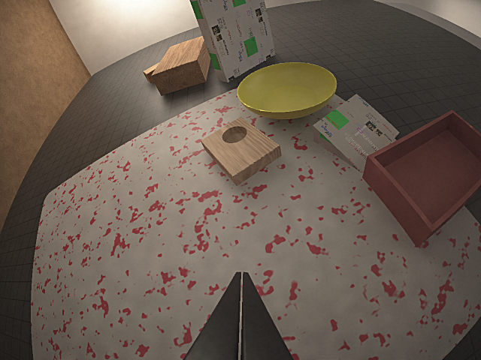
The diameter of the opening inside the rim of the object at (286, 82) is 4.3 in.
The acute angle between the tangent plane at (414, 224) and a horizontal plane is 90 degrees.
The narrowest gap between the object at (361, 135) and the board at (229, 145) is 1.4 in.
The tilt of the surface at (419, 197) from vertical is 90 degrees.
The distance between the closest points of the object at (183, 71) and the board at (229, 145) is 6.0 in.
